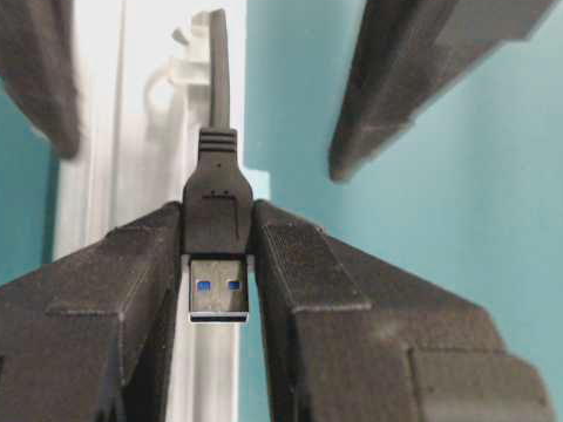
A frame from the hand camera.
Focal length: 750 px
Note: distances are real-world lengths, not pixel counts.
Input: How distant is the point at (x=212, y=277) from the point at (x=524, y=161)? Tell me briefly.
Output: I'd say 17.0 cm.
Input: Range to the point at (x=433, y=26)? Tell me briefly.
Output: About 10.5 cm.
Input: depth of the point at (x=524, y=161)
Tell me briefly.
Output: Looks like 28.5 cm.
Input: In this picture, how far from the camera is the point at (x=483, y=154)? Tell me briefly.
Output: I'd estimate 28.4 cm.
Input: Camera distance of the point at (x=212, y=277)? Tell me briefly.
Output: Somewhere near 15.6 cm.
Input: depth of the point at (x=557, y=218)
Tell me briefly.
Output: 28.2 cm.
